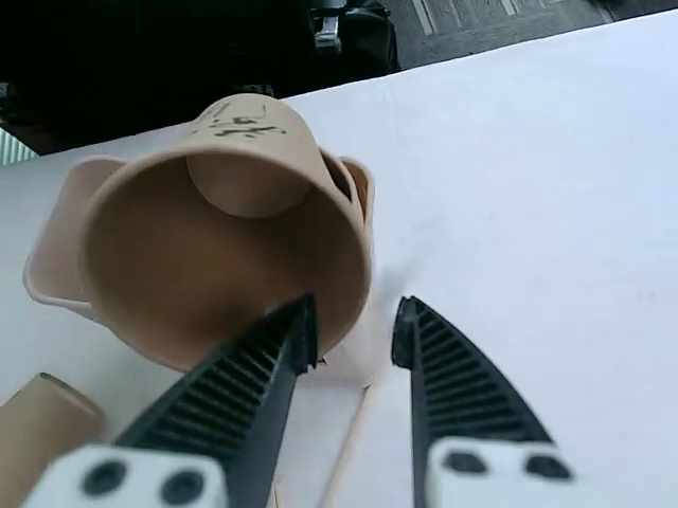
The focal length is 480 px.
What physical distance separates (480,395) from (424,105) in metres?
0.35

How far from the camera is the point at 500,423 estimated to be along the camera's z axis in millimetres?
90

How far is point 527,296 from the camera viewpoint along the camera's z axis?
339mm

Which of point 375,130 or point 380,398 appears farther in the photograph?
point 375,130

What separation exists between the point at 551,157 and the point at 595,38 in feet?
0.42

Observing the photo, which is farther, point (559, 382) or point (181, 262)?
point (559, 382)

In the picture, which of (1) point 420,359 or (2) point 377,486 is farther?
(2) point 377,486

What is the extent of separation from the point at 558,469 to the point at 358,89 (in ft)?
1.30

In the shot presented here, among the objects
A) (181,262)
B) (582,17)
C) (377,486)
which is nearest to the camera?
(181,262)

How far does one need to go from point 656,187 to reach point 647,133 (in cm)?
4.8

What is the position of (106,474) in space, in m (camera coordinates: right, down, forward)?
(-0.037, 0.034, 0.073)

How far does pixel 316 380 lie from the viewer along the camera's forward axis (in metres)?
0.32

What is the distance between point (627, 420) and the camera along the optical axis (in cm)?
30.2

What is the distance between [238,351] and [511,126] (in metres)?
0.35

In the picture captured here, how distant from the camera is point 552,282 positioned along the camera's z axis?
341mm

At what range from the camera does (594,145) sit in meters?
0.38

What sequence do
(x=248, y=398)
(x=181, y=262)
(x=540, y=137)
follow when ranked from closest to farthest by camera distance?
(x=248, y=398) → (x=181, y=262) → (x=540, y=137)

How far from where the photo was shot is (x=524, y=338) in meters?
0.33

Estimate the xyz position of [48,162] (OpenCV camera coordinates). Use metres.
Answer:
(-0.275, -0.084, 0.438)

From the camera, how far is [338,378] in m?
0.31

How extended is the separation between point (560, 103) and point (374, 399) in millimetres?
283

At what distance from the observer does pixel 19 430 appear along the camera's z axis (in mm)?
286

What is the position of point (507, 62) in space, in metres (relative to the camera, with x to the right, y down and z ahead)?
(0.139, -0.167, 0.418)
